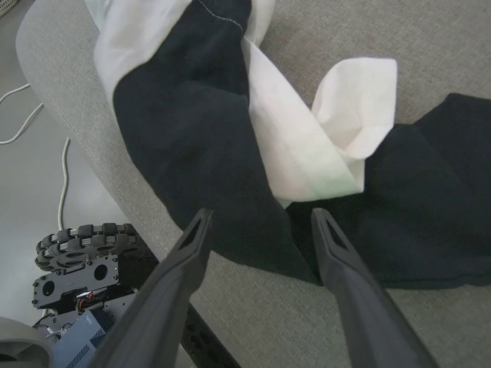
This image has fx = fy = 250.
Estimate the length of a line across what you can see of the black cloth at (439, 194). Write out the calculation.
True size: about 10.7 cm
Endpoints: (439, 105), (439, 288)
Size in pixels = 288 - 105 = 183 px
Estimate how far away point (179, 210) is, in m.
0.136
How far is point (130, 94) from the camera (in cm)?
14.0
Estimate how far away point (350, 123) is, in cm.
14.6
